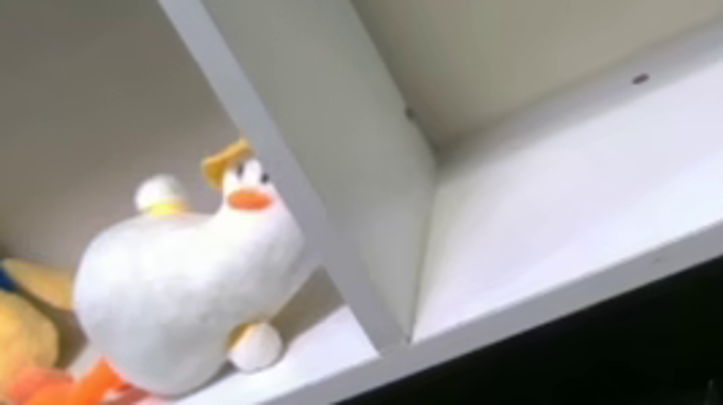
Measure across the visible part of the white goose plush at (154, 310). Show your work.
Physical size: about 7.5 cm
Endpoints: (118, 225), (188, 390)
Apparent size = sqrt((188 - 118)^2 + (390 - 225)^2) = 179 px
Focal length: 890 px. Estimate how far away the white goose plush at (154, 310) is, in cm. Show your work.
Depth = focal length * physical size / apparent size = 890 * 7.5 / 179 = 37.3 cm
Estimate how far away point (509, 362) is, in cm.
45.1
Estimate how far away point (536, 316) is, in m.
0.313
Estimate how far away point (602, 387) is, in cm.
39.8
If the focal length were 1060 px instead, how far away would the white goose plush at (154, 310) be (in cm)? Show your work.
Depth = focal length * physical size / apparent size = 1060 * 7.5 / 179 = 44.4 cm
